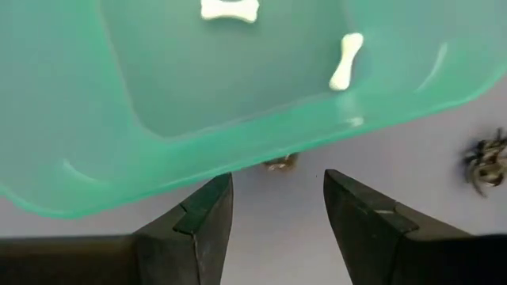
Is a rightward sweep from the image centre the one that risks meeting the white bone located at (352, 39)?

yes

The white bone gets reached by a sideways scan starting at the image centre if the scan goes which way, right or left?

right

